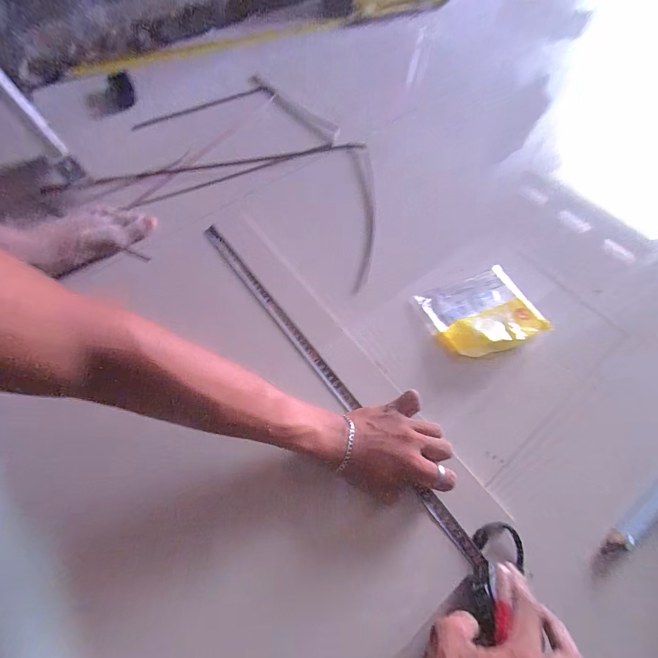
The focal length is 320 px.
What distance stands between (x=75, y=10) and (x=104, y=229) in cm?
53.9

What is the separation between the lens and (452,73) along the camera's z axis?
1.174m

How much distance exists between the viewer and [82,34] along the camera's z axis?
67.3 cm

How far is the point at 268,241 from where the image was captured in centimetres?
61.6

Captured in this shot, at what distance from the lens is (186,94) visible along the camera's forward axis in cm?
72.2

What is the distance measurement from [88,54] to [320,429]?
38.71 inches

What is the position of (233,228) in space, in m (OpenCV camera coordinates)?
(-0.175, -0.187, 0.584)

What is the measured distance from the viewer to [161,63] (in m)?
0.719

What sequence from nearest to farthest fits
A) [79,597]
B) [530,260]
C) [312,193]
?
[79,597] → [312,193] → [530,260]

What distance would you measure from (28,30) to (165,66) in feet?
0.821

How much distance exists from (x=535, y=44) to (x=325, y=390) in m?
1.473

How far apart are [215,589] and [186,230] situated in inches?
20.66

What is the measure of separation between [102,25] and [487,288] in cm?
97.0

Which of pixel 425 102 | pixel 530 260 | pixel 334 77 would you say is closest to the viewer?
pixel 334 77

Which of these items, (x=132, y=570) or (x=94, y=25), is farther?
(x=94, y=25)

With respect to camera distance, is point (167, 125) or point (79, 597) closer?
point (79, 597)

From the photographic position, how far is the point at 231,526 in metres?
0.445

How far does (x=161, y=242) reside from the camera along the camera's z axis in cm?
53.6

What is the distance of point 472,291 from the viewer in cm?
50.6

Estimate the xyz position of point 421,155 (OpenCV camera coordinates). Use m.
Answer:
(0.473, -0.883, 1.610)

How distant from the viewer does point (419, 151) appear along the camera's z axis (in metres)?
1.551

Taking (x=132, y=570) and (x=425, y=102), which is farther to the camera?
(x=425, y=102)

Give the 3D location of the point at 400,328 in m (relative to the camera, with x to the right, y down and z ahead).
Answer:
(0.115, -0.002, 0.519)
